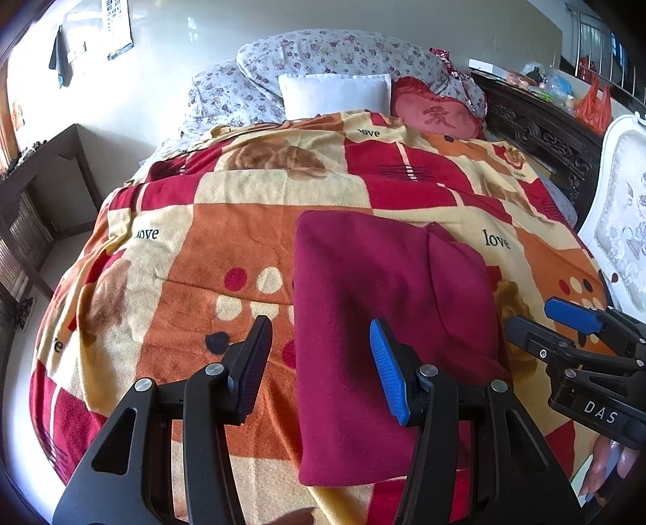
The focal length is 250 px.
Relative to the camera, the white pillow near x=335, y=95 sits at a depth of 687 mm.
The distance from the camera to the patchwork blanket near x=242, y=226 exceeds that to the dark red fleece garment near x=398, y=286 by 118 mm.
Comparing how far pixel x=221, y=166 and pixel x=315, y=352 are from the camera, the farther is pixel x=221, y=166.
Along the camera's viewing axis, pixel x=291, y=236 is 313 mm out.
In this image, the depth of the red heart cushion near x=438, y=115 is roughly 730 mm.
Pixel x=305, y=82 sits 695 mm from the camera.
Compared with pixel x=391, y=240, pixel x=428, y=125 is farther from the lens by 513 mm.
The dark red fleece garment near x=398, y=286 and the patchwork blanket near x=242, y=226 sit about 218 mm from each other.
